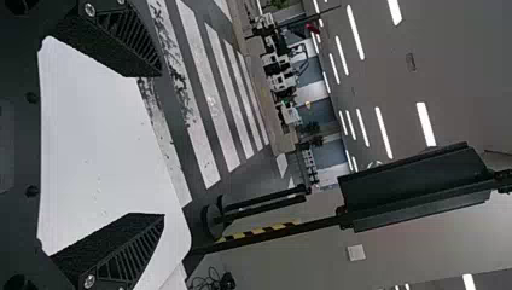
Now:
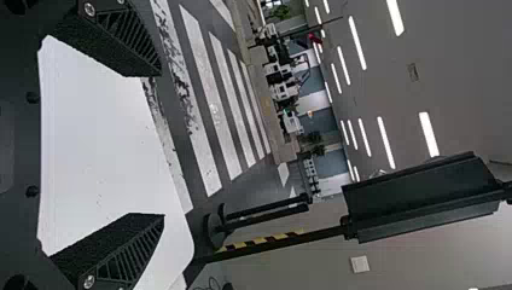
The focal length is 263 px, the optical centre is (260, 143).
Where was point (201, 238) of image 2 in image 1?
[200, 228]
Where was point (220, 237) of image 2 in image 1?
[219, 228]
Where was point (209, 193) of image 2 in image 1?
[208, 186]
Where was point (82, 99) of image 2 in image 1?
[78, 98]
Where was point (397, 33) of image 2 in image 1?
[395, 22]
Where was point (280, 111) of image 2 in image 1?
[278, 102]
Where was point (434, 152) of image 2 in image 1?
[430, 143]
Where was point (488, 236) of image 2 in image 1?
[481, 224]
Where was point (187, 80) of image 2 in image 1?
[184, 72]
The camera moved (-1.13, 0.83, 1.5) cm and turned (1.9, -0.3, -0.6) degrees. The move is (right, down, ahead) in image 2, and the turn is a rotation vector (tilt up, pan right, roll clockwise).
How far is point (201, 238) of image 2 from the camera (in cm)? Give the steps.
Match in image 1: (200, 228)
Lens distortion: small
Corrected for the turn = (200, 228) rotated by (-1.9, 0.3, 0.6) degrees = (200, 237)
Shift in x = 200 − 201 = -1 px, too small to triangulate
Estimated depth ≈ 215.2 cm
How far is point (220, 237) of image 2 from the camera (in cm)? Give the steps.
Match in image 1: (219, 228)
Lens distortion: small
Corrected for the turn = (219, 228) rotated by (-1.9, 0.3, 0.6) degrees = (219, 237)
Shift in x = 219 − 220 = -1 px, too small to triangulate
Estimated depth ≈ 241.2 cm
